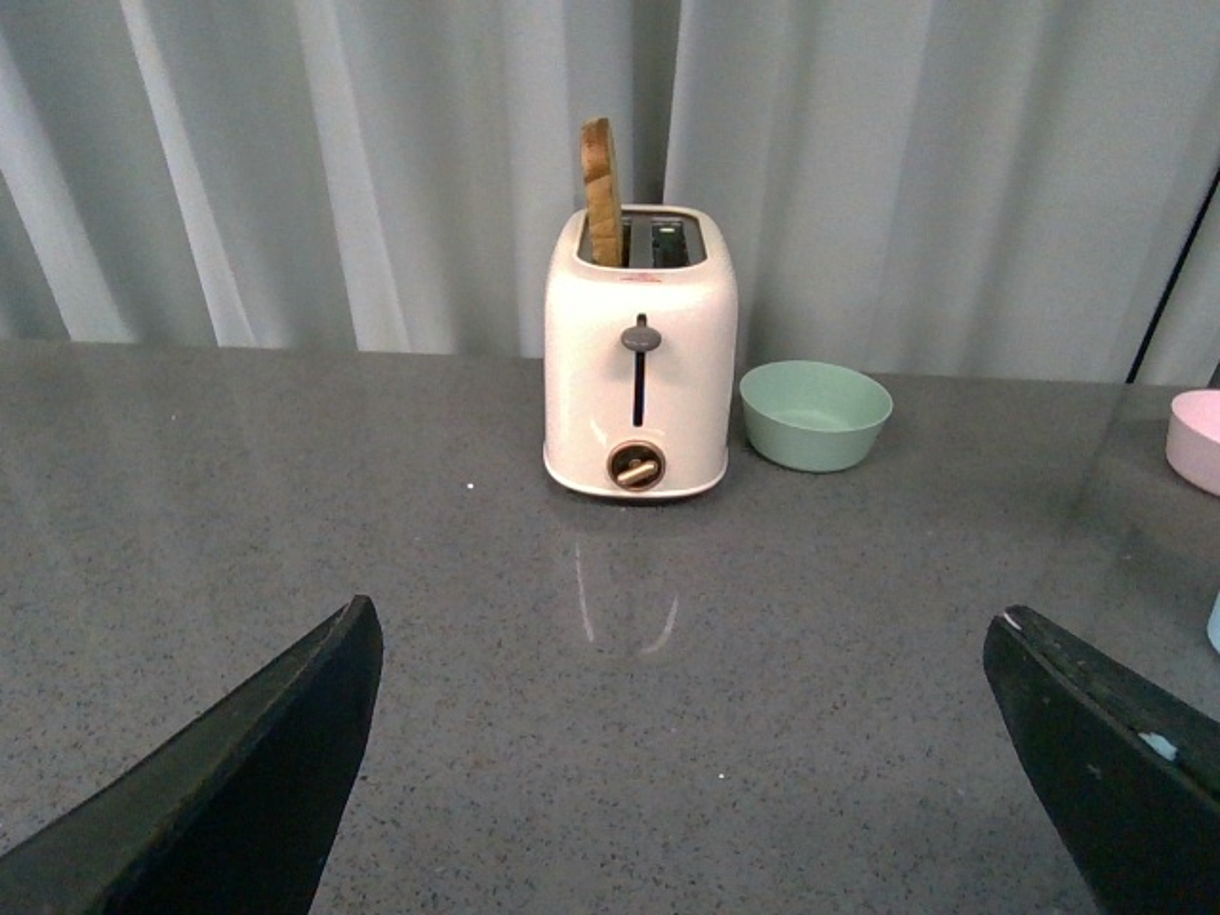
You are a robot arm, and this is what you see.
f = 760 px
Is the toaster at [641, 334]'s width bigger than 30 cm? Yes or no? -> No.
Need depth of the pink bowl at [1192, 447] from the camera. Tell me briefly. -> Looks like 57.5 cm.
